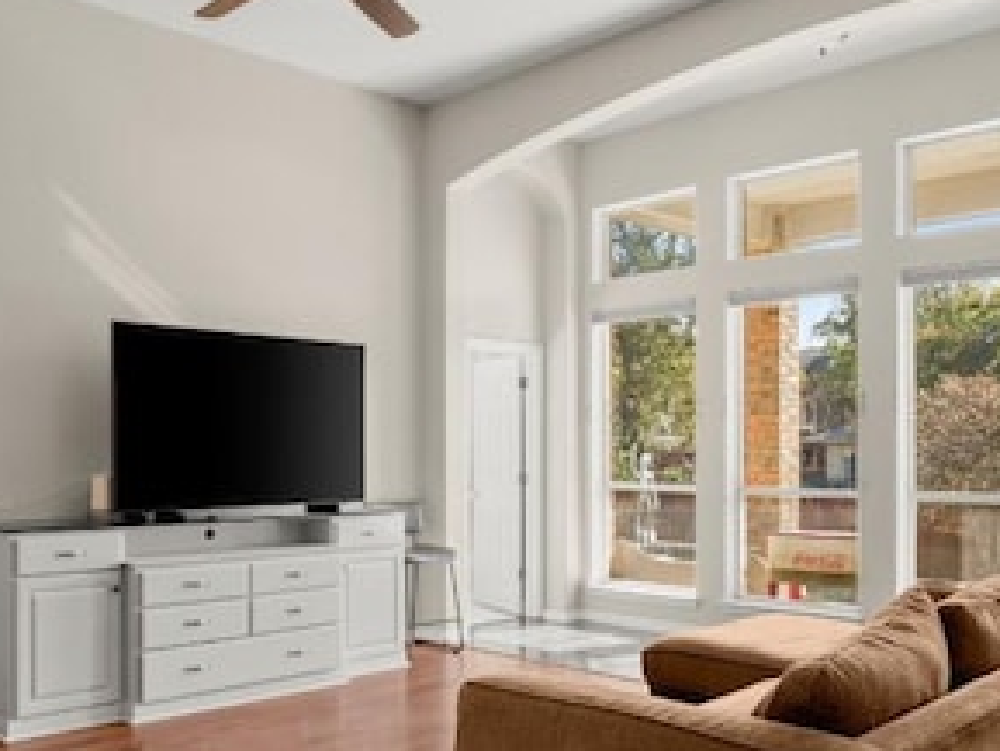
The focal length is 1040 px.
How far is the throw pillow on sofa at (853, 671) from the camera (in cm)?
196.2
